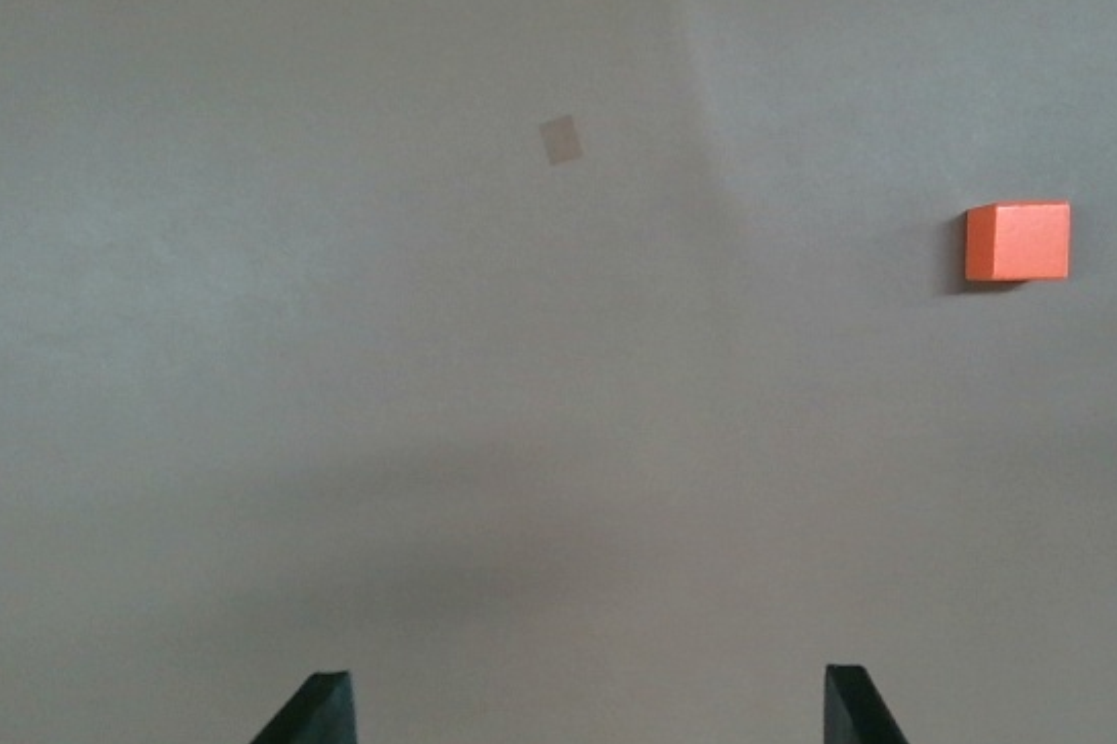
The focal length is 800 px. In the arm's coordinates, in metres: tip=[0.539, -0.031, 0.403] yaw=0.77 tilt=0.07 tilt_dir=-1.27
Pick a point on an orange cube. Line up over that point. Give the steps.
Orange cube: at (1017, 240)
Going straight down, the gripper lands at: (646, 385)
Offset right in the picture ≈ 0.240 m
Offset up in the picture ≈ 0.096 m
Picture right, in the arm's axes = (cos(yaw), sin(yaw)) = (cos(0.77), sin(0.77)) = (0.718, 0.696)
Picture up, in the arm's axes = (-sin(yaw), cos(yaw)) = (-0.696, 0.718)
Move = offset right · picture right + offset up · picture up = 0.240 · (0.718, 0.696) + 0.096 · (-0.696, 0.718) = (0.106, 0.236) m
Target = tip + move = (0.539, -0.031) + (0.106, 0.236) = (0.645, 0.205) m
Distance to move = √(0.106² + 0.236²) = 0.259 m
Lined up already (within 0.02 m)? 0.259 ≥ 0.02, so no
